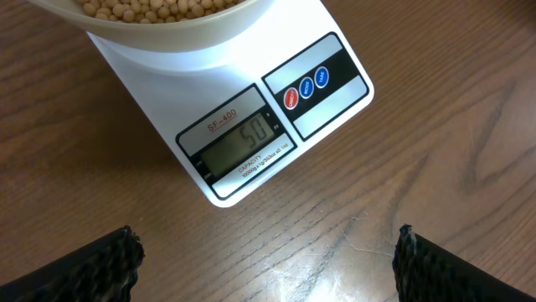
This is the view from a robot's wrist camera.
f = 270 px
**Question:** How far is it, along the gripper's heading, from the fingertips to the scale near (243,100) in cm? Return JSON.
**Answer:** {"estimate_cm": 11.8}

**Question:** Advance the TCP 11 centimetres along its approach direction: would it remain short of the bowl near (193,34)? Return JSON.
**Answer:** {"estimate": false}

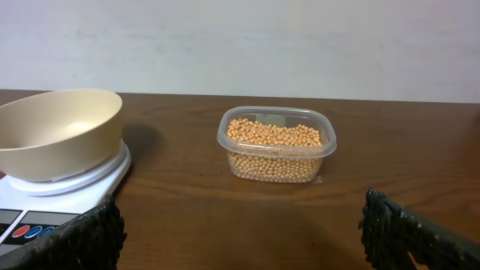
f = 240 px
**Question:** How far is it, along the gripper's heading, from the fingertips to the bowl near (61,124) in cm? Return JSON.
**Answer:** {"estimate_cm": 27.2}

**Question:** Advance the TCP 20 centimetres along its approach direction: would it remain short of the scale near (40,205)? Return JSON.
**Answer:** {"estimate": false}

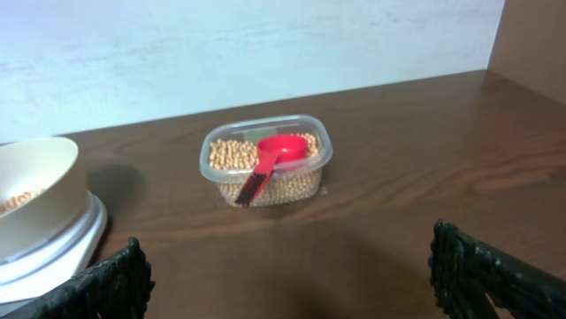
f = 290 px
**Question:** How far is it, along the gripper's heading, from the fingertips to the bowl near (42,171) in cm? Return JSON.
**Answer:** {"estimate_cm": 25.8}

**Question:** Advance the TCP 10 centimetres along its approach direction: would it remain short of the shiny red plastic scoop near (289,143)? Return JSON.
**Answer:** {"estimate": true}

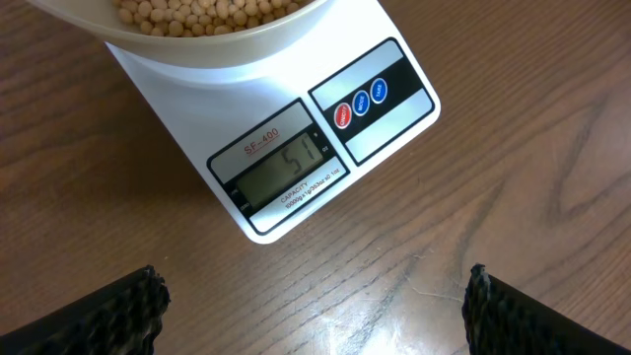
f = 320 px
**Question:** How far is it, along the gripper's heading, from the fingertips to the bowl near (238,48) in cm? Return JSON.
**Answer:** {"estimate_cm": 5.8}

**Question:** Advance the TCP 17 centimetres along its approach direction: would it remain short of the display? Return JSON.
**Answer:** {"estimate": false}

